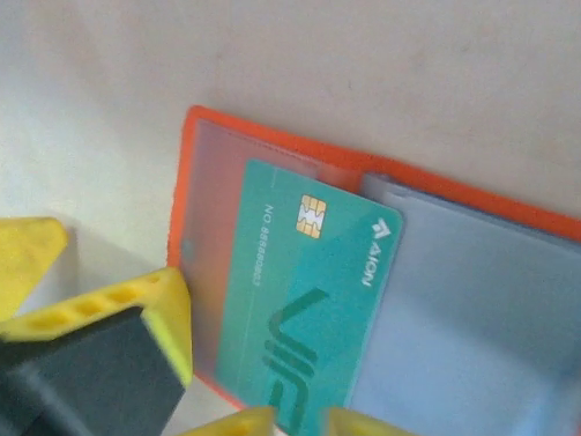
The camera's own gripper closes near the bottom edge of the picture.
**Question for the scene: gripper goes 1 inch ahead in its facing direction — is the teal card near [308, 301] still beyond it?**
Yes

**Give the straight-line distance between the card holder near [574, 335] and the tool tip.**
I'd put it at 67 millimeters.

